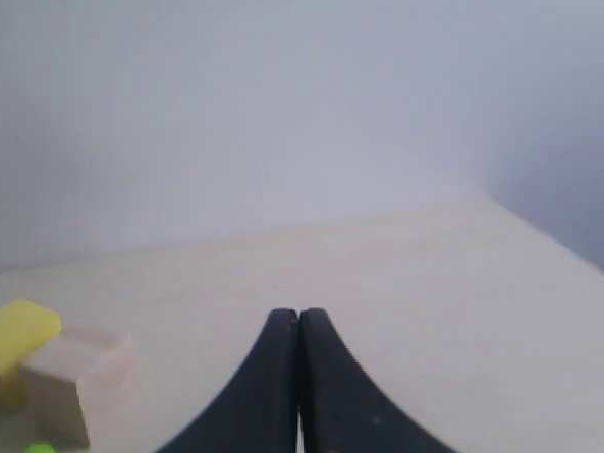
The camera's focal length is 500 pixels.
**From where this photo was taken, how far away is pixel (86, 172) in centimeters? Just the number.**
65.5

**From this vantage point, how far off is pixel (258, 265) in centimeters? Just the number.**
64.2

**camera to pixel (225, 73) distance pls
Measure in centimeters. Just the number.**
62.8

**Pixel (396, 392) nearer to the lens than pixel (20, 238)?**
yes

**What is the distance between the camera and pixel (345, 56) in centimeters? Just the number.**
64.3

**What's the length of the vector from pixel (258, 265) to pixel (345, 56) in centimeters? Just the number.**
29.2

